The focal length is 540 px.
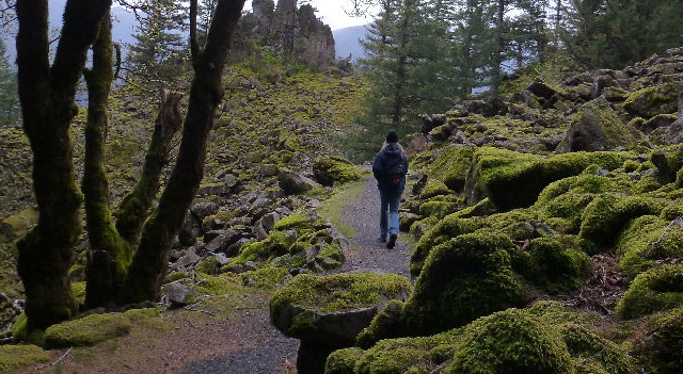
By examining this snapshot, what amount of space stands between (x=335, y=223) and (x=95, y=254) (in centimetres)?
560

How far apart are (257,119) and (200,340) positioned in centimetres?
2932

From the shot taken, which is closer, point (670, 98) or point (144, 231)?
point (144, 231)

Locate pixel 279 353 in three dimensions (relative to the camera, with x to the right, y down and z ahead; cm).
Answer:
(-70, 188, 619)

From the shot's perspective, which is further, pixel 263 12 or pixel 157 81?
pixel 263 12

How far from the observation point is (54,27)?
622 centimetres

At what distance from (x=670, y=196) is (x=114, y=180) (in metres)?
25.9

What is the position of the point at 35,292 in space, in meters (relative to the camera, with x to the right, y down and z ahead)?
(-3.59, 1.23, 6.48)

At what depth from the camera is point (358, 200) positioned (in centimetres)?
1460

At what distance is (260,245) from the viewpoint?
10812 mm

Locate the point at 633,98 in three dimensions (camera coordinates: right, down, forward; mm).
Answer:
(6738, -2046, 12067)

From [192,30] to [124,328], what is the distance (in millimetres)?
3588

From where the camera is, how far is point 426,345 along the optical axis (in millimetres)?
3269

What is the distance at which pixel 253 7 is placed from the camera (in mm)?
47724

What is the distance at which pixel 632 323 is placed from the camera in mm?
2885

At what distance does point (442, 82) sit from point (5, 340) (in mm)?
20525

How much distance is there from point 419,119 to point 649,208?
20.2 m

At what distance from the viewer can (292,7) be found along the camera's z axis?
1832 inches

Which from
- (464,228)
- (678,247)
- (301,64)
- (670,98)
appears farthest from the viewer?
(301,64)

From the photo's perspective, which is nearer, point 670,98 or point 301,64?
point 670,98

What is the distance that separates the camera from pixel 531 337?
2.06 meters

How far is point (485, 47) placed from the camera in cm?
2672

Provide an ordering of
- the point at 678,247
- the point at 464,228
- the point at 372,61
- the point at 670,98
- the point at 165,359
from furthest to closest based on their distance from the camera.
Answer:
the point at 372,61
the point at 670,98
the point at 165,359
the point at 464,228
the point at 678,247
